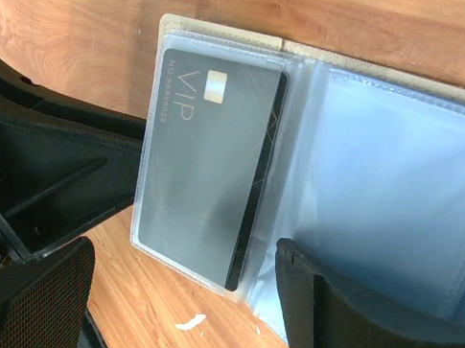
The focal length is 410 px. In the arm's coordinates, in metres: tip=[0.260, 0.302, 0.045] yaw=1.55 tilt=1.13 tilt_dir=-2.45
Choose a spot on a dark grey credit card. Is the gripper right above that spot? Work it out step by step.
Dark grey credit card: at (221, 96)
Going straight down, the gripper lands at: (229, 240)
Gap right in the picture ≈ 0.001 m
Gap up in the picture ≈ 0.054 m
Picture right, in the arm's axes = (cos(yaw), sin(yaw)) = (cos(1.55), sin(1.55)) = (0.021, 1.000)
Picture up, in the arm's axes = (-sin(yaw), cos(yaw)) = (-1.000, 0.021)
Move = gap right · picture right + gap up · picture up = 0.001 · (0.021, 1.000) + 0.054 · (-1.000, 0.021) = (-0.054, 0.002) m
Goal = tip + move = (0.260, 0.302) + (-0.054, 0.002) = (0.206, 0.304) m
Distance to move = √((-0.054)² + 0.002²) = 0.054 m
Lined up (within 0.02 m)? 0.054 ≥ 0.02, so no
